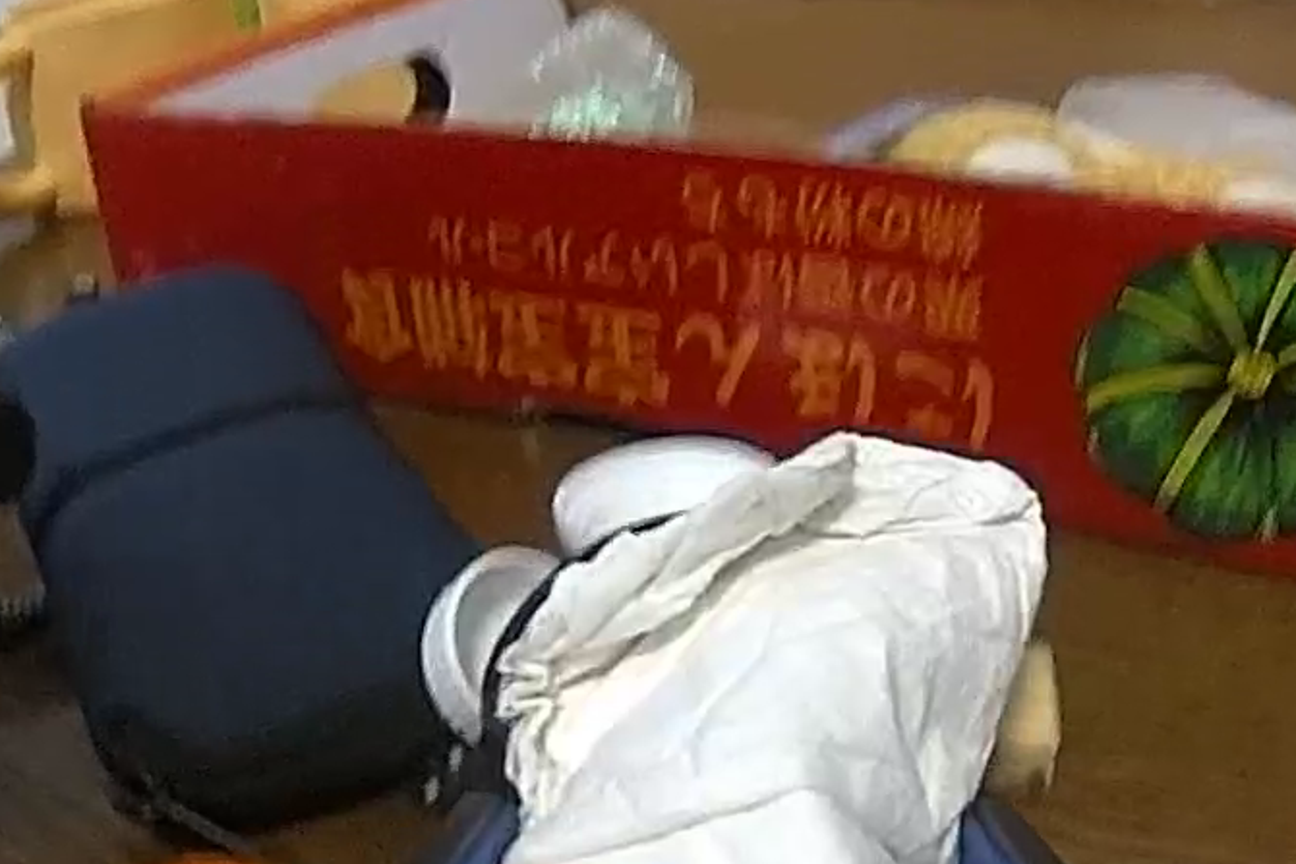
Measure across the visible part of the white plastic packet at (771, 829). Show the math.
True span ≈ 3.7 cm
Opposite edges: (521, 829), (956, 829)
Apparent span = 956 - 521 = 435 px
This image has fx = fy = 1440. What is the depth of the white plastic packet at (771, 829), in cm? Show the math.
Depth = focal length × true span / apparent span = 1440 × 3.7 / 435 = 12.2 cm
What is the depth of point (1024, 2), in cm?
44.0
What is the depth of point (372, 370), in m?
0.329
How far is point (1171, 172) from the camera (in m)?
0.262
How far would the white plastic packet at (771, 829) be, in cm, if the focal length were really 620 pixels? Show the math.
Depth = focal length × true span / apparent span = 620 × 3.7 / 435 = 5.3 cm
